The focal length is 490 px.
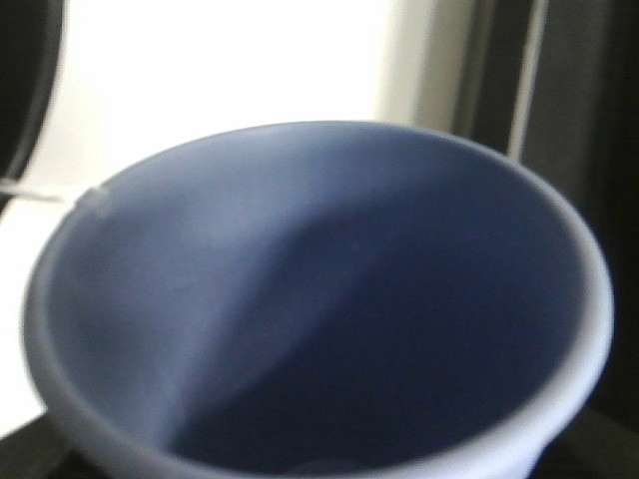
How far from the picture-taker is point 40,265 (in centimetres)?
7.8

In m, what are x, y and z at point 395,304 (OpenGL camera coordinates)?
(0.018, -0.019, -0.122)

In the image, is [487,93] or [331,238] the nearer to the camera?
[331,238]

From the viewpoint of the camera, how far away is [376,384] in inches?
5.10

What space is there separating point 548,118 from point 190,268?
25.4 centimetres

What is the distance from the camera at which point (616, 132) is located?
30.8cm

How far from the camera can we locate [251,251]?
0.118m

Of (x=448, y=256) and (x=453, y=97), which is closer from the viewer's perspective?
(x=448, y=256)

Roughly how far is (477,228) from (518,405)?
0.113ft

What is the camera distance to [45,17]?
144 millimetres

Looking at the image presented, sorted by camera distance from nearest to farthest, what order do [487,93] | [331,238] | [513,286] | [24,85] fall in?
1. [513,286]
2. [331,238]
3. [24,85]
4. [487,93]

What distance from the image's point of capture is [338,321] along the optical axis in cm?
12.9

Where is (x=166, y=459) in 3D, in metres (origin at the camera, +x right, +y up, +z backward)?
(-0.017, -0.025, -0.053)

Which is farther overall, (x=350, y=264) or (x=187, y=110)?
(x=187, y=110)

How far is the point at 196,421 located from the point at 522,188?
89mm

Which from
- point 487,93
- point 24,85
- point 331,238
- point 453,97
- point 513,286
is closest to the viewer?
point 513,286

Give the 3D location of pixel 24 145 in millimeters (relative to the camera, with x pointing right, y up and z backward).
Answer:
(-86, 24, -142)

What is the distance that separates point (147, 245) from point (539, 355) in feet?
0.248

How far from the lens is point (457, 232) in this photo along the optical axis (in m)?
0.106

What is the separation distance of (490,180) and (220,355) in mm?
75

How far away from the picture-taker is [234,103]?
34.4 centimetres

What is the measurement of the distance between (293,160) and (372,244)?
0.029 m

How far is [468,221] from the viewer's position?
0.337ft
